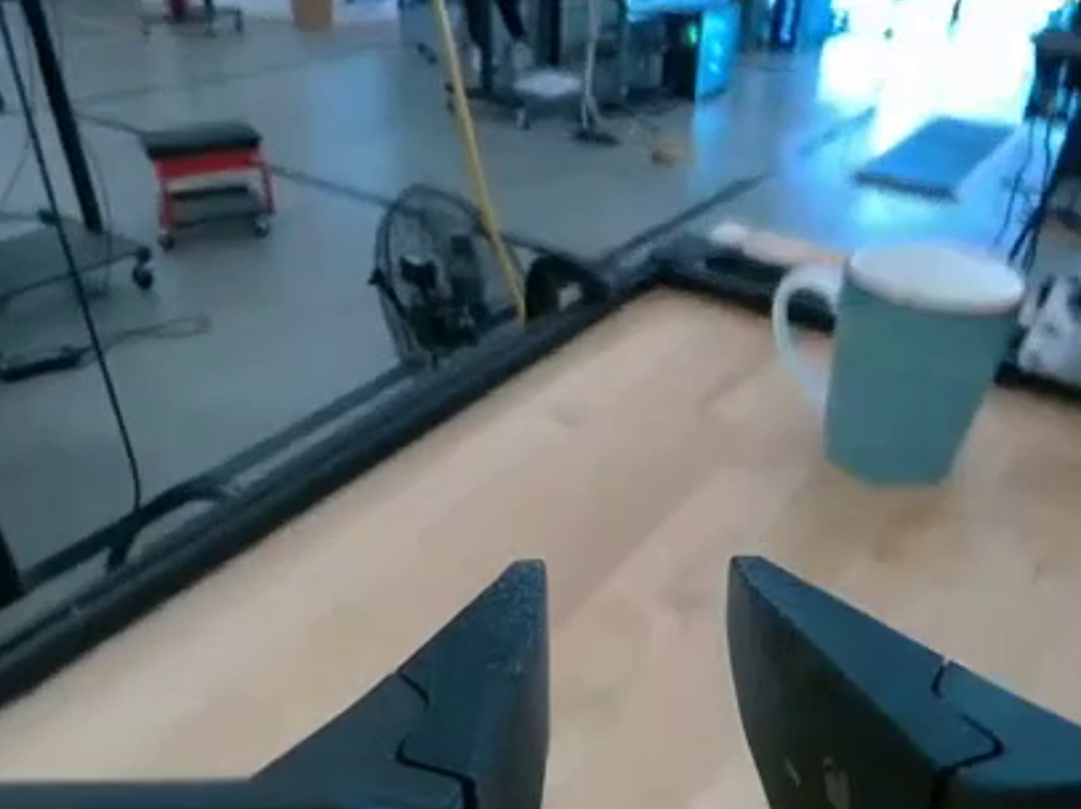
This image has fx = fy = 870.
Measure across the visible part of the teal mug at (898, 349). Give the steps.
True span ≈ 13.5 cm
Opposite edges: (898, 246), (898, 483)
Span in the image = 483 − 246 = 237 px
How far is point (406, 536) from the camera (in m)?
0.458
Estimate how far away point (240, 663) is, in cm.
38.1
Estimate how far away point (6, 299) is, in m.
2.554
